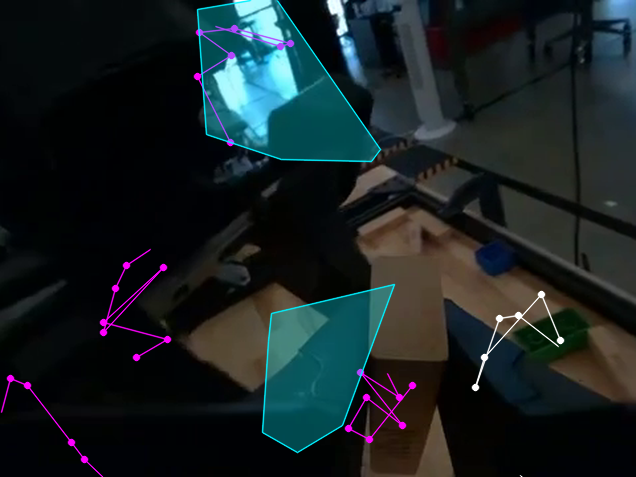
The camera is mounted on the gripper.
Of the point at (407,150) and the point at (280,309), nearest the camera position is the point at (280,309).
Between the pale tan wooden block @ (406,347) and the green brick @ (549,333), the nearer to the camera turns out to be the pale tan wooden block.
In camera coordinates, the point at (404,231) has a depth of 25 inches.
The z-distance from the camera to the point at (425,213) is 25 inches.
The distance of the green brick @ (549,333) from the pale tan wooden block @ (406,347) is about 14 inches.
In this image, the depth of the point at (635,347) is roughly 14 inches.
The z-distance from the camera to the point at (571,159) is 82 inches.
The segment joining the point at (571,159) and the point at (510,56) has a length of 64 inches.
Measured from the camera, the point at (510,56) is 130 inches away.
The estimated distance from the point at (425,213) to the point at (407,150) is 92 inches.
